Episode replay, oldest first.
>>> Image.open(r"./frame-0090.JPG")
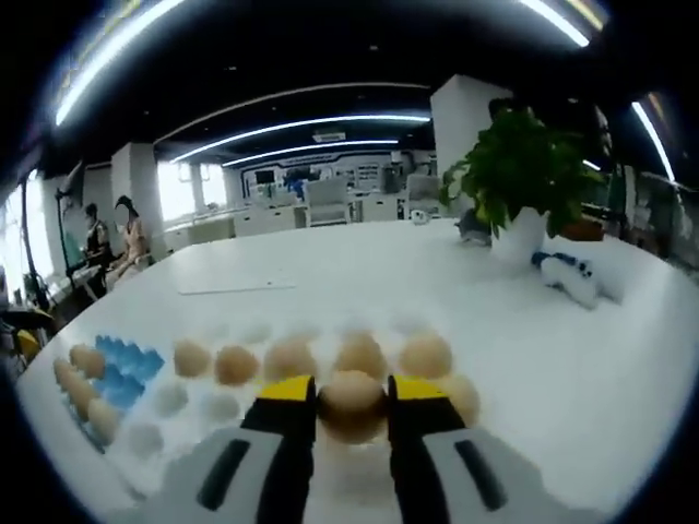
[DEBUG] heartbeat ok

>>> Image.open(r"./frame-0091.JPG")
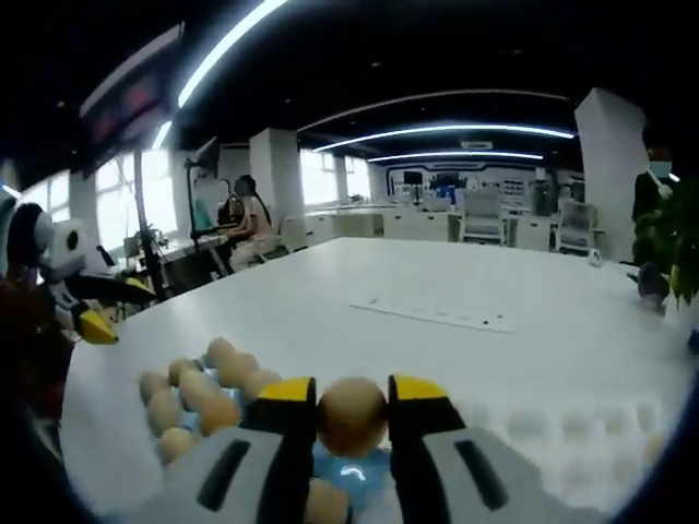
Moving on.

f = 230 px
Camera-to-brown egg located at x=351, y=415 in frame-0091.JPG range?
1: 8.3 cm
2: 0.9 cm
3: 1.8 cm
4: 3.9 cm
1
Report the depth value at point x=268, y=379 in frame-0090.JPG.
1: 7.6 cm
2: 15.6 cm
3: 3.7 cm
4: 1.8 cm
2
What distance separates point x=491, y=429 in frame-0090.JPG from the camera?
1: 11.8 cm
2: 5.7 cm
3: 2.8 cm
1
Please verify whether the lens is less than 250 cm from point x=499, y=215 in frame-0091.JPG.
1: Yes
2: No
1
